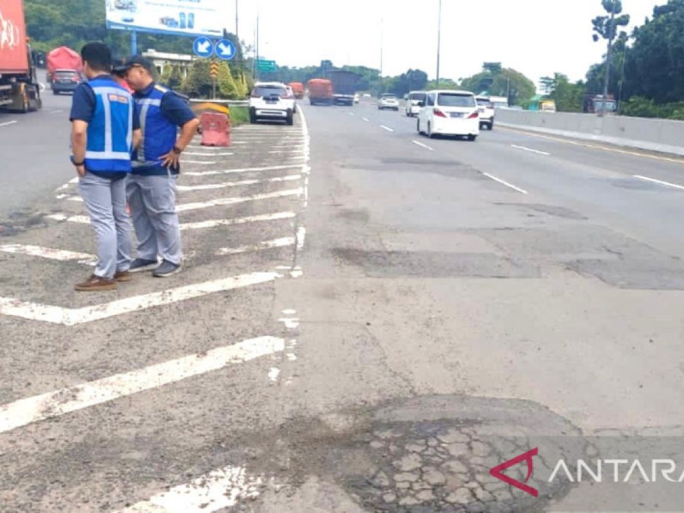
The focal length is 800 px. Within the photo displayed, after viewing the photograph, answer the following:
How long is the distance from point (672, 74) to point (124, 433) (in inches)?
2066

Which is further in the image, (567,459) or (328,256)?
(328,256)

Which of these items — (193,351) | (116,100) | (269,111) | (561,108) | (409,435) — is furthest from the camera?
(561,108)

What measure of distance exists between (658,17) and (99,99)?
5667 cm

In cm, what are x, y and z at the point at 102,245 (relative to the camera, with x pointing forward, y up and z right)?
(661, 9, -198)

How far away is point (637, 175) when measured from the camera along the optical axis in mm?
17799

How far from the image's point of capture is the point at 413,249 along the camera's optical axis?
865cm

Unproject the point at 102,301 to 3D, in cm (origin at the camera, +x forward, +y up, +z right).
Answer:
(633, -35, -190)

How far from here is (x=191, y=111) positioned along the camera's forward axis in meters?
6.91

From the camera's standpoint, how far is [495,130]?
130ft

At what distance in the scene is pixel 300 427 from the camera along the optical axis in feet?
13.8

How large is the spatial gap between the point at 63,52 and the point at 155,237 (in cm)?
5382

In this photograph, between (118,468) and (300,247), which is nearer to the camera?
(118,468)

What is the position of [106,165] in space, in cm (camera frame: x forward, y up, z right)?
(652, 75, -192)

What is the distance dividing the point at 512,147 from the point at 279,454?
23.2 metres

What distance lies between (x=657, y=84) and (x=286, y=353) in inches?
2072

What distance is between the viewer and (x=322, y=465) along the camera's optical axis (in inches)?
150

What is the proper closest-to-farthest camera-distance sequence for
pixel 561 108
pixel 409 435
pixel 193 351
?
1. pixel 409 435
2. pixel 193 351
3. pixel 561 108

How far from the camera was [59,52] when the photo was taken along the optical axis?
56.3 m

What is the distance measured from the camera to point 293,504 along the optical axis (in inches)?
137

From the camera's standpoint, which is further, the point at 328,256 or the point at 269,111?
the point at 269,111

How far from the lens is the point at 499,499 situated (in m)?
3.55

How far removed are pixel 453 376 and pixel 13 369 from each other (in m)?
2.71
